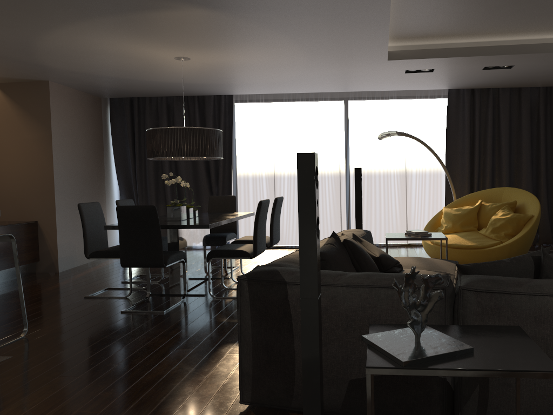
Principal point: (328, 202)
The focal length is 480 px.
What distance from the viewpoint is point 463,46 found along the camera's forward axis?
5.46 m

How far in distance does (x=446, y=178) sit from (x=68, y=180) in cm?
553

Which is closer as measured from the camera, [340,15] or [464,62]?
[340,15]

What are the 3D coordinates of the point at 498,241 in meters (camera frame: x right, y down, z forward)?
(1.93, 0.44, 5.40)

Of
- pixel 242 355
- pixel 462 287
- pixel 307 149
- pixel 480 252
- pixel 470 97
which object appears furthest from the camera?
pixel 307 149

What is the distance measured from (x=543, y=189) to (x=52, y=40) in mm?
6849

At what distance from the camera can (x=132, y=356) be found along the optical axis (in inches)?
126

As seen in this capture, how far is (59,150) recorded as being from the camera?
20.8 feet

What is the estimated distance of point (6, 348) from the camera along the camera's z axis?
3.40 m

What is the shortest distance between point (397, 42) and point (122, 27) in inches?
114

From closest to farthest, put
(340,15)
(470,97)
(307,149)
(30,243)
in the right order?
(340,15) < (30,243) < (470,97) < (307,149)

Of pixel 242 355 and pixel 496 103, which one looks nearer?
pixel 242 355

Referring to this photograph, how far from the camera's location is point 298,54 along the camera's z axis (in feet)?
16.7

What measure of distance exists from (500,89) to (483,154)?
3.36 feet

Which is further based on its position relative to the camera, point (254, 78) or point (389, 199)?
point (389, 199)

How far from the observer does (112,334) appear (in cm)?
367

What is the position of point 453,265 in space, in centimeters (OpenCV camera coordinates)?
(109, 54, 413)

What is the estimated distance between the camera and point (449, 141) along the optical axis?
24.6 ft

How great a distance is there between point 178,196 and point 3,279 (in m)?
2.74

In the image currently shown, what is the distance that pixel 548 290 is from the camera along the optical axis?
202 cm

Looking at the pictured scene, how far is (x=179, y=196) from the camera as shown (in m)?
7.79

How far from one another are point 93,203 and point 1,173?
222 centimetres

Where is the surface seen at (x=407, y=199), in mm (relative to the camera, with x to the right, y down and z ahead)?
(1321, -61, 7921)
